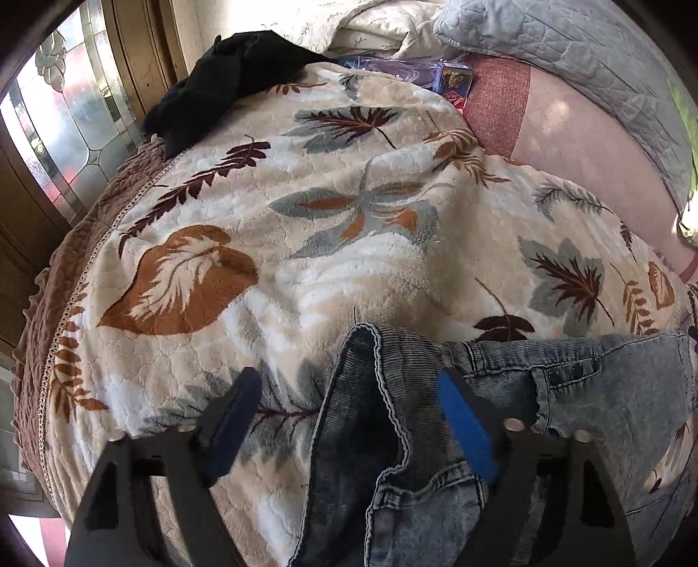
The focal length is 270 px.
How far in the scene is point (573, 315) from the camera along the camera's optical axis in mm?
200

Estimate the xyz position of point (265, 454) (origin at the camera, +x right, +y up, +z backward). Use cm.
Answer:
(-5.2, -9.8, -14.4)

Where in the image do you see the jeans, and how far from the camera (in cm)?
[436, 436], 12.3 cm

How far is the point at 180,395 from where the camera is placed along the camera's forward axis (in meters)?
0.16

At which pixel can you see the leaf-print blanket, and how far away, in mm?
(305,261), 204 mm

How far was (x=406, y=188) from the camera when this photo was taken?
0.24 meters

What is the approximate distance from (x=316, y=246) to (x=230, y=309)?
8.6 cm

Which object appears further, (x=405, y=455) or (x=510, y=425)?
(x=405, y=455)

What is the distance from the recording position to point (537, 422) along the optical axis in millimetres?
136

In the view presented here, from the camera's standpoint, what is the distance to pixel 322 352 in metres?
0.16

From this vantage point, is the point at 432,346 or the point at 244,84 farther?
the point at 244,84

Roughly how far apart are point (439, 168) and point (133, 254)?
0.34 m

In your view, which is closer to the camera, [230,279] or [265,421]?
[265,421]

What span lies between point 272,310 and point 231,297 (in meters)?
0.04

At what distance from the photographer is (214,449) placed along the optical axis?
6.5 cm

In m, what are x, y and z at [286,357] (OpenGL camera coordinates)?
(-0.039, -0.037, -0.164)

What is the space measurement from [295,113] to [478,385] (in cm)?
39.9

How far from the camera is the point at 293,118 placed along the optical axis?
0.31m

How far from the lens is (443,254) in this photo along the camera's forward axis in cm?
19.4

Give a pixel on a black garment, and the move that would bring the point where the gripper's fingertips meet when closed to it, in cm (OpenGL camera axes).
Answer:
(217,87), offset (-20.1, 36.4, -14.9)
